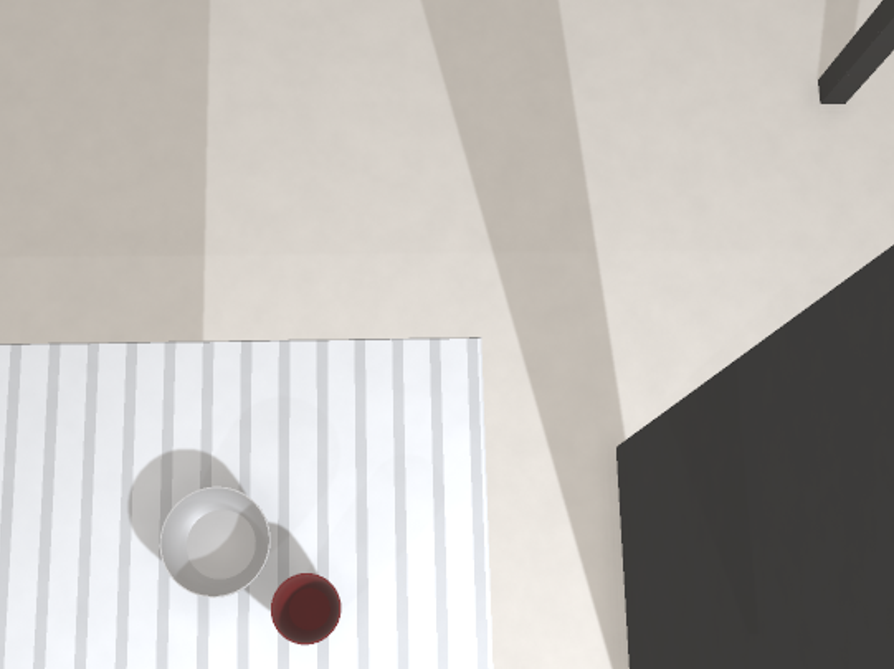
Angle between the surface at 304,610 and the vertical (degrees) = 90
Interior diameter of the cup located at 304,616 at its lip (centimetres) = 6.3
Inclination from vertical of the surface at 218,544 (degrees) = 90
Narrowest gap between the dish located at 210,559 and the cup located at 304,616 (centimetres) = 2.5
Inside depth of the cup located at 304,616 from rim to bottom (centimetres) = 5.8
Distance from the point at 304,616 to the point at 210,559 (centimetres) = 11.1
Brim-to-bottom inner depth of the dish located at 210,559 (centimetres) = 4.3
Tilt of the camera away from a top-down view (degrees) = 14
